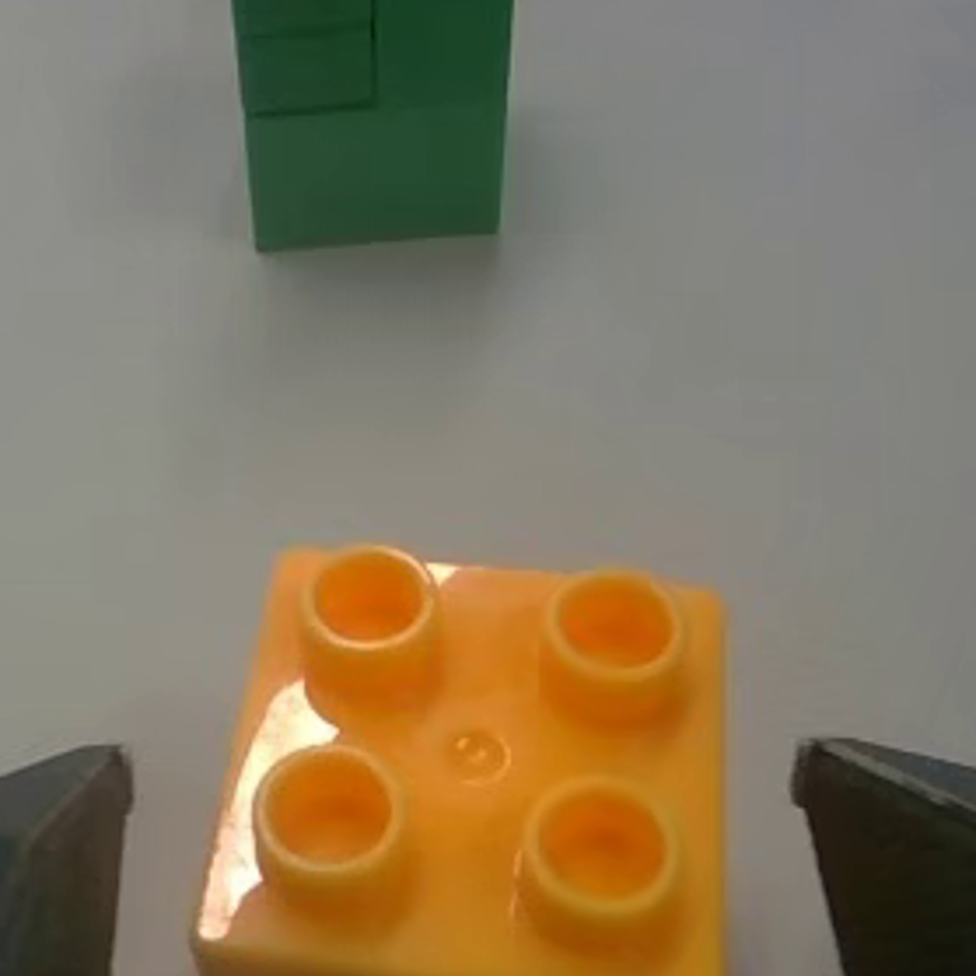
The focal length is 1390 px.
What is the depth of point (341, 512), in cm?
14.6
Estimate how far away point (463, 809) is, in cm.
8.9
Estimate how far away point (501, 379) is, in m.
0.16
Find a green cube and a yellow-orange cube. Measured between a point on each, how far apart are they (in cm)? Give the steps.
Green cube: at (351, 43), depth ≈ 15.0 cm
Yellow-orange cube: at (477, 858), depth ≈ 8.7 cm
Gap across the image ≈ 8.1 cm
Depth gap = 15.0 - 8.7 = 6.3 cm
Straight-line distance = sqrt(gap across the image^2 + depth gap^2) = sqrt(8.1^2 + 6.3^2) = 10.3 cm
